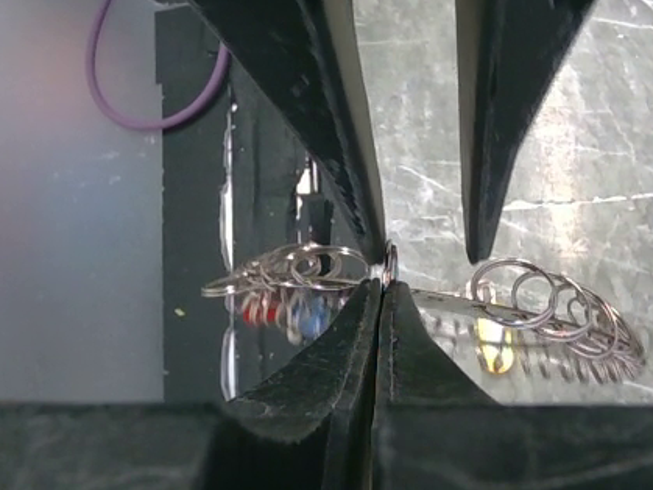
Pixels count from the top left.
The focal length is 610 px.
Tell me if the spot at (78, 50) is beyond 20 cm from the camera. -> Yes
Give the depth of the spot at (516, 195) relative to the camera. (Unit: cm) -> 43 cm
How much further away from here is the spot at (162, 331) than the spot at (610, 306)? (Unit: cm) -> 8 cm
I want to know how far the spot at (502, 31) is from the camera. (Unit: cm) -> 9 cm
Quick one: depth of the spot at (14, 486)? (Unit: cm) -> 3 cm
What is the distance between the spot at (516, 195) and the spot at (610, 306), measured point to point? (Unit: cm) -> 10 cm
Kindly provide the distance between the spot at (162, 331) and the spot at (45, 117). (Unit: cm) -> 21 cm
